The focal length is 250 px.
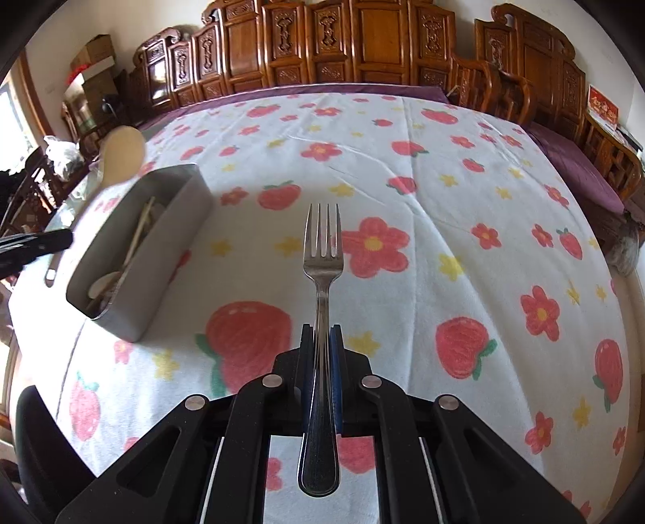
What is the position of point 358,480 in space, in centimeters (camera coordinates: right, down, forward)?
(2.5, 13.5, 11.7)

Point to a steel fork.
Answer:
(323, 258)

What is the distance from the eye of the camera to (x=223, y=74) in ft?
3.214

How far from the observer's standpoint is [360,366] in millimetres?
92

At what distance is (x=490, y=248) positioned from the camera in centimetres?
20.5

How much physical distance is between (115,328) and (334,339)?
19.6 cm

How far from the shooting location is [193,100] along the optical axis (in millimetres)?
1114

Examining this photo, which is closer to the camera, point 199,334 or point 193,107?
point 199,334

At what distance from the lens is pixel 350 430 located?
2.59 inches

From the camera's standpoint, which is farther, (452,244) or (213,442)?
(452,244)

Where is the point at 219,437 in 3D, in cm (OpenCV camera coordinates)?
(-3.3, 5.4, 6.3)

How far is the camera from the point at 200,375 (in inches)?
6.58

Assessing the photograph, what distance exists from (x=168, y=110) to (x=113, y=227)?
5.209 ft

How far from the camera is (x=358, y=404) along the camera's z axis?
7.2 centimetres

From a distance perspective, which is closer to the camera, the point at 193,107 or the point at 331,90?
the point at 331,90

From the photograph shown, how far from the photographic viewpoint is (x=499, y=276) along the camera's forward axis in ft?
0.615

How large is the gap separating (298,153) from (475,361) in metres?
0.329

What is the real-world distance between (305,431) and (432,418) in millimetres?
40

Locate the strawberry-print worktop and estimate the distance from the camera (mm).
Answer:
[444,202], 244 mm
